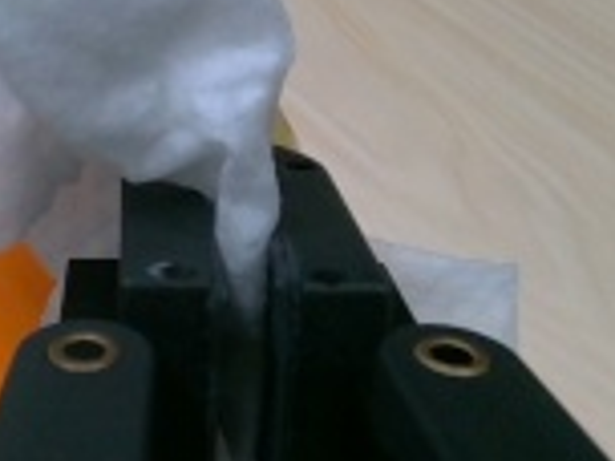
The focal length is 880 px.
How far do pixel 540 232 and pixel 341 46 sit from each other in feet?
0.272

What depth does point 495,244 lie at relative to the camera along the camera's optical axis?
0.248 m

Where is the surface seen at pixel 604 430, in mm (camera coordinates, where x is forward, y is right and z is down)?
(223, 66, 45)

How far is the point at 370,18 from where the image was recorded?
11.46 inches

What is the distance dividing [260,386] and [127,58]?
1.37 inches

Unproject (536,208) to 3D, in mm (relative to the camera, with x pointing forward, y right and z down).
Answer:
(256, 60, -7)

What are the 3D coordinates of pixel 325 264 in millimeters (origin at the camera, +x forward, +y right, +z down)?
(81, 1, 3)

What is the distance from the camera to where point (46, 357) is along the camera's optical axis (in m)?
0.067

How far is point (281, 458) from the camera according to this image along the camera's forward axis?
8.1 cm

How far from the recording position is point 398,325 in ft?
0.265

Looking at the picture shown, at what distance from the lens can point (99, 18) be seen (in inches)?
3.11

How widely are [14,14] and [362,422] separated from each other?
0.157 feet

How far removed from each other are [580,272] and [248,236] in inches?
6.86

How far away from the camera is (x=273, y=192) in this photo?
0.090 m

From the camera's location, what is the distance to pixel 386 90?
27.4 centimetres

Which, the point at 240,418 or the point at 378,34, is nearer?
the point at 240,418

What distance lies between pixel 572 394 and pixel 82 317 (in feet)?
0.550

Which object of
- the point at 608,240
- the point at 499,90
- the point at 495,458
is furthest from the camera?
the point at 499,90

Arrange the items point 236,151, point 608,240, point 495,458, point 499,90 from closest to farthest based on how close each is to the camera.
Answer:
point 495,458
point 236,151
point 608,240
point 499,90

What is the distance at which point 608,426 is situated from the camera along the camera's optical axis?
0.736ft

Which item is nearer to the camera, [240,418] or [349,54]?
[240,418]

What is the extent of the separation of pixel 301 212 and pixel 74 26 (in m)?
0.030

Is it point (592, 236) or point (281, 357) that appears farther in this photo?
point (592, 236)
